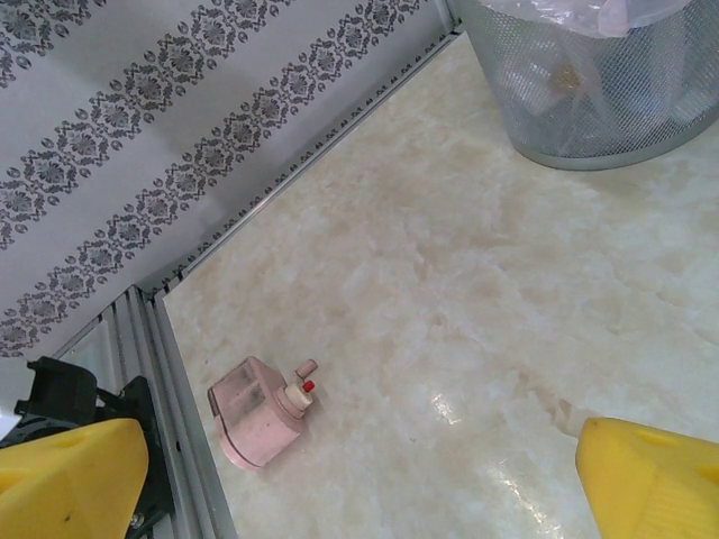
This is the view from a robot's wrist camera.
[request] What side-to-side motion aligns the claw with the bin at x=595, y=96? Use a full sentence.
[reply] Compared with the fingertips, the bin at x=595, y=96 sits off to the side by 19.4 cm to the right.
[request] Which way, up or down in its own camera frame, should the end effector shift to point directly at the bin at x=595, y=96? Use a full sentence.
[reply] To aim directly at the bin at x=595, y=96, the end effector must shift, in its own camera frame, up.
